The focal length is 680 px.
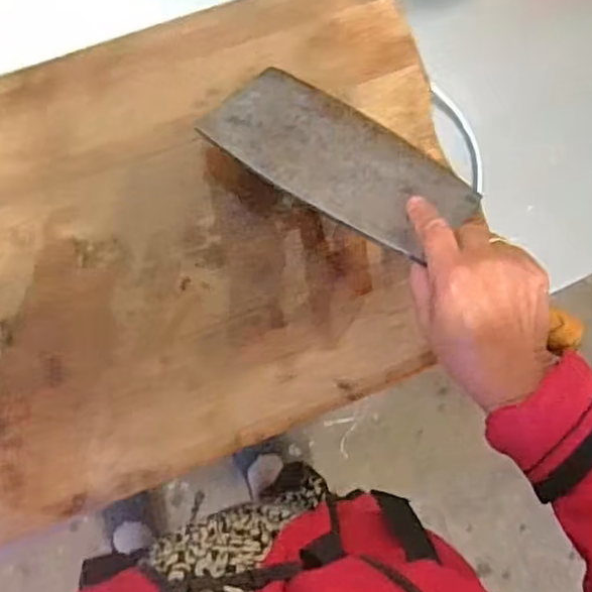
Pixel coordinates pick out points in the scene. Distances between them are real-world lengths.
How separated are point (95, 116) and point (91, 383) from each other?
0.680 feet

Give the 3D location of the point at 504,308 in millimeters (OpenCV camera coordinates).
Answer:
(130, 8, 417)

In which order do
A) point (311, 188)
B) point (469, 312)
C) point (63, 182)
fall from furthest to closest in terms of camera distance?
1. point (63, 182)
2. point (311, 188)
3. point (469, 312)

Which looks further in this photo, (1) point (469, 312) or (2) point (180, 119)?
(2) point (180, 119)

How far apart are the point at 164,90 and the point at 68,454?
0.29m

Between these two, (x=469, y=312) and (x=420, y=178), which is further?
(x=420, y=178)

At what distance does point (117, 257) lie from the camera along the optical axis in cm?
52.8

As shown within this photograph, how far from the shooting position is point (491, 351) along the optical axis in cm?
41.3

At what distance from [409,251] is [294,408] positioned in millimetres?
157

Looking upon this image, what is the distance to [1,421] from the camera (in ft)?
1.67

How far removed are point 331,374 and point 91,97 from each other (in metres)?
0.29

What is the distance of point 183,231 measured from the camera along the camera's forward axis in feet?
1.75

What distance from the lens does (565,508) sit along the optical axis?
398 millimetres

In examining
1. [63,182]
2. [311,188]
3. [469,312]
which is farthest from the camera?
[63,182]

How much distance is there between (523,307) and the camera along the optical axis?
418 millimetres

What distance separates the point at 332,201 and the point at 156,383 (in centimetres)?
19.5

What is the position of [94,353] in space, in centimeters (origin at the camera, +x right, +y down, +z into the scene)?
(-15.5, 4.5, 52.2)

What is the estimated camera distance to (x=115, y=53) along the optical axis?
54.3cm

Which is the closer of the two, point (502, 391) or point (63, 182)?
point (502, 391)

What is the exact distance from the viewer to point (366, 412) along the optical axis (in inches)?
52.25

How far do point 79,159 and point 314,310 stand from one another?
0.22 m

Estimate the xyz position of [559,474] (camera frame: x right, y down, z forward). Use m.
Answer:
(0.164, 0.111, 0.412)

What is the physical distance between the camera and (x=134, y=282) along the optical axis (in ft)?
1.74
